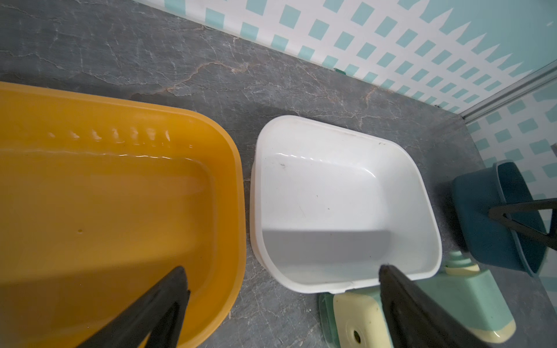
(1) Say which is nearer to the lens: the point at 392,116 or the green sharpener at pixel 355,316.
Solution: the green sharpener at pixel 355,316
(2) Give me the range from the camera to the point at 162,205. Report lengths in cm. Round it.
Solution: 19cm
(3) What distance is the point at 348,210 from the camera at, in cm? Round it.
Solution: 28cm
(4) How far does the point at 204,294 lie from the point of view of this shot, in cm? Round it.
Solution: 18cm
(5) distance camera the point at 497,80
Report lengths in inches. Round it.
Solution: 20in
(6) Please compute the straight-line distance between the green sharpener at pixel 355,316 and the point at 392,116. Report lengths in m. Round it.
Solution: 0.39m
